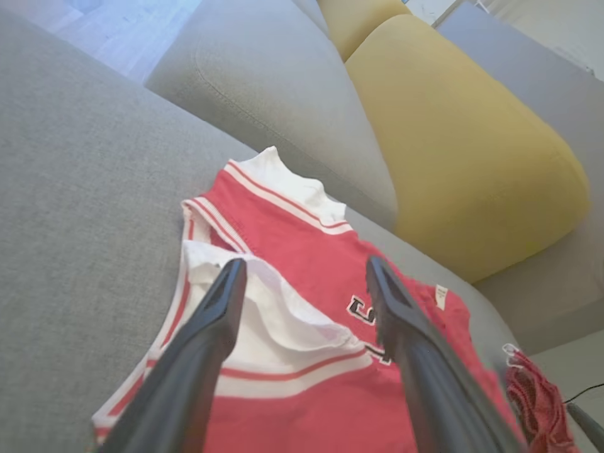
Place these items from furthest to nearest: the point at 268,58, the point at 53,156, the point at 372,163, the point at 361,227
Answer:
the point at 372,163, the point at 268,58, the point at 361,227, the point at 53,156

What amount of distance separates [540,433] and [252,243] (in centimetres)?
44.4

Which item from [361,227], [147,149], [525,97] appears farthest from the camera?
[525,97]

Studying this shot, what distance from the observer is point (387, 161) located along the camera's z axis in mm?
926

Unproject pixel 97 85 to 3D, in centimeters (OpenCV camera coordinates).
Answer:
(-17.2, -11.9, 25.9)

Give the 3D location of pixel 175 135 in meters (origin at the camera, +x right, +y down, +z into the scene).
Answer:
(-0.116, -0.083, 0.285)

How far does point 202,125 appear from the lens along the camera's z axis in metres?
0.334

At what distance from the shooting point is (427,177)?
783 millimetres

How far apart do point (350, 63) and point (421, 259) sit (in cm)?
119.0

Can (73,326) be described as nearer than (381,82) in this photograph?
Yes

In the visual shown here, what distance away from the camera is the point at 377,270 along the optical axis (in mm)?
97

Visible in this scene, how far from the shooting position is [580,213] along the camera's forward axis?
0.691m

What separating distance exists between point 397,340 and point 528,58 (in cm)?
140.8

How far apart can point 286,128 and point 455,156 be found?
446mm

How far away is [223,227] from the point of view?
22.5 cm

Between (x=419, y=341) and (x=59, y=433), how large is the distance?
14.7cm

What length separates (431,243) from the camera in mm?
748

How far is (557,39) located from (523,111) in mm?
963

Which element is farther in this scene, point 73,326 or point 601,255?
point 601,255

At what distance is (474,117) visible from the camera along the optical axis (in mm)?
757

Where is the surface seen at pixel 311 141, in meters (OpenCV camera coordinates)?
(0.019, -0.158, 0.579)

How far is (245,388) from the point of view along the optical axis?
0.157 metres
